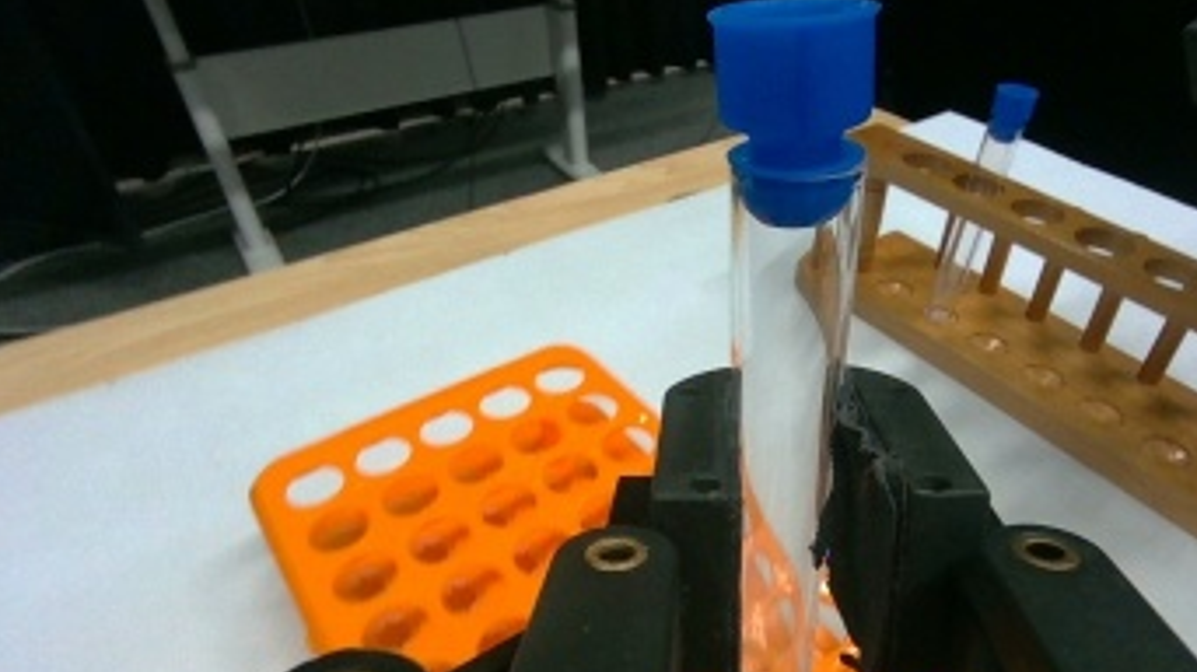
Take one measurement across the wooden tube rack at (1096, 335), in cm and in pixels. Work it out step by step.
True span ≈ 8.9 cm
Edges: (1052, 438), (1140, 235)
Span in pixels = √((1140 − 1052)² + (438 − 235)²) = 221 px
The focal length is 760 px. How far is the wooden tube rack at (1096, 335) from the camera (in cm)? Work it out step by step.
Depth = focal length × true span ÷ span in pixels = 760 × 8.9 ÷ 221 = 30.6 cm
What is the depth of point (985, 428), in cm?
34.1
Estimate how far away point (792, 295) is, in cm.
7.2
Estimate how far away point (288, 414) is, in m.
0.335
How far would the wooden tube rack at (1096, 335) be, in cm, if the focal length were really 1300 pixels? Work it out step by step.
Depth = focal length × true span ÷ span in pixels = 1300 × 8.9 ÷ 221 = 52.4 cm
